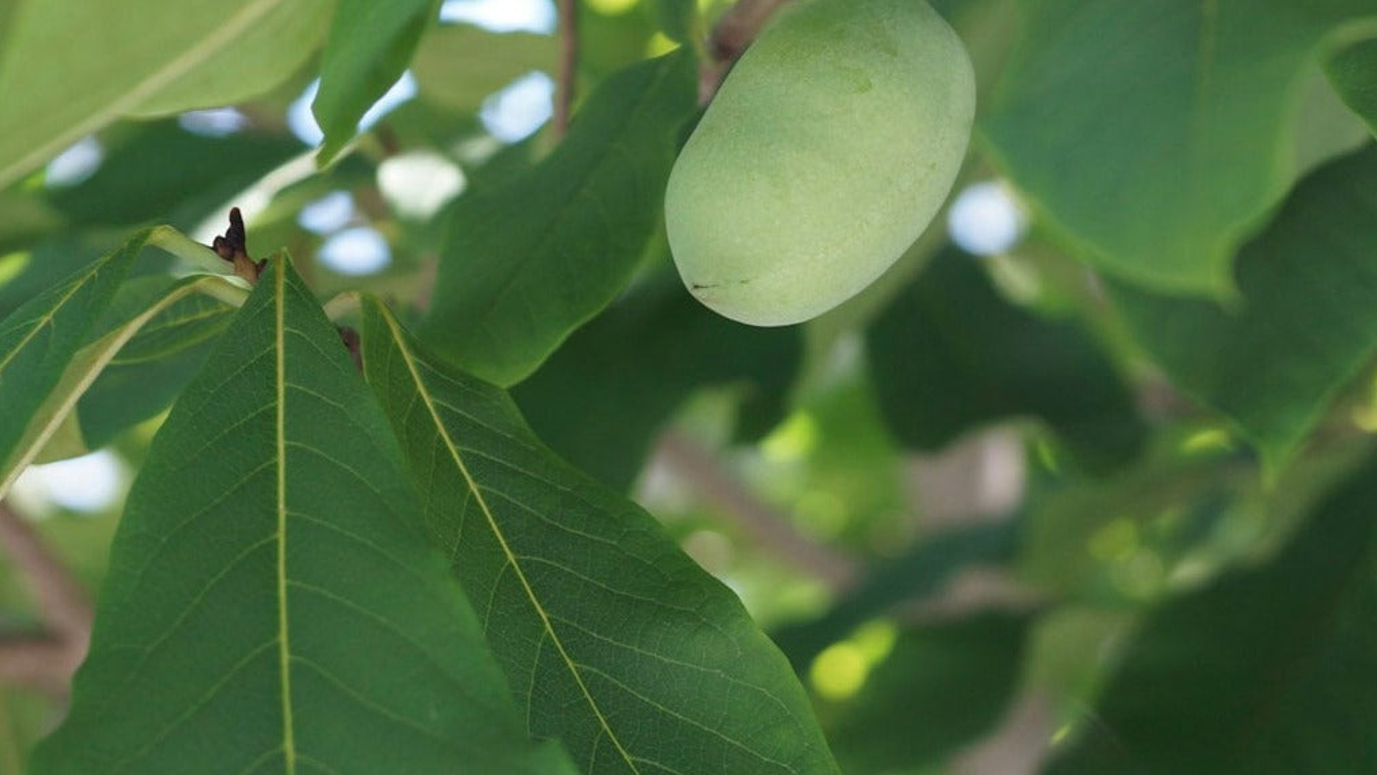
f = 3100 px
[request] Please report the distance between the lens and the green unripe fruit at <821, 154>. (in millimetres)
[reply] 672 millimetres
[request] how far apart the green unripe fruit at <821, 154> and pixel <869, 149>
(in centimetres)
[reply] 1.0 centimetres
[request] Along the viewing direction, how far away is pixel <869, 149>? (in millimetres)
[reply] 673 millimetres
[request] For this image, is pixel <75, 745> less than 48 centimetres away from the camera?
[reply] No
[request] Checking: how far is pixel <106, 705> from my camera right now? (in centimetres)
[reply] 65.5 centimetres
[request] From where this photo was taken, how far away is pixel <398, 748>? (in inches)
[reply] 25.4 inches
